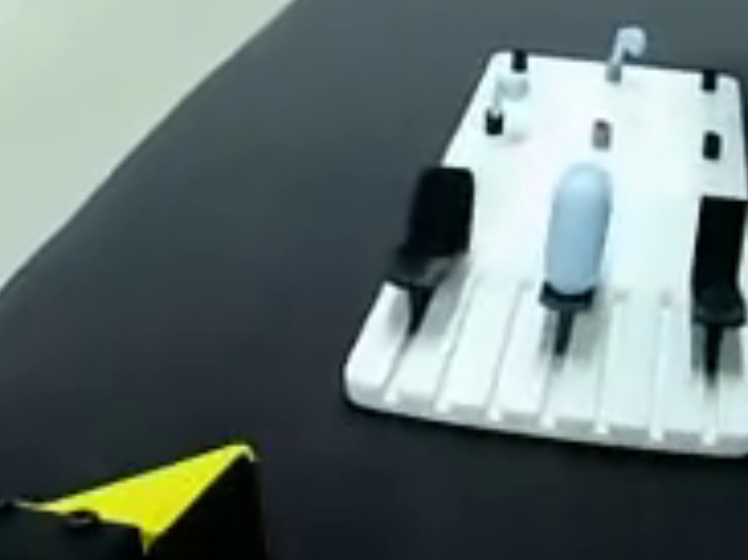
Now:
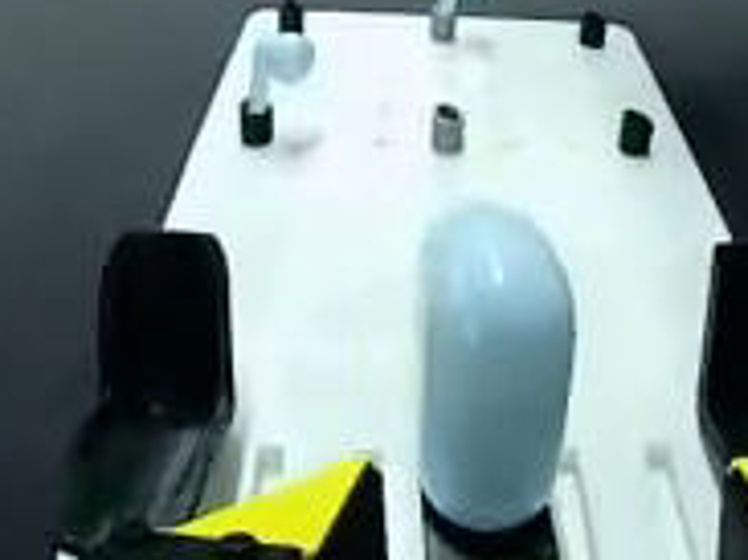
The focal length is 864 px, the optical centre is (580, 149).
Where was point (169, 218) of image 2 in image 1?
[444, 163]
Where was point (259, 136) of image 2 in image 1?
[495, 130]
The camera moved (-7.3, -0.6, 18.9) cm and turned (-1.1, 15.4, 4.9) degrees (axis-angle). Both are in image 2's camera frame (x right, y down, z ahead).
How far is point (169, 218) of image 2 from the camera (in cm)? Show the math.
Match in image 1: (444, 163)
Lens distortion: too large to triangulate
Depth ~ 22.9 cm
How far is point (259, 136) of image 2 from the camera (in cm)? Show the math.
Match in image 1: (495, 130)
Lens distortion: too large to triangulate
Depth ~ 26.6 cm
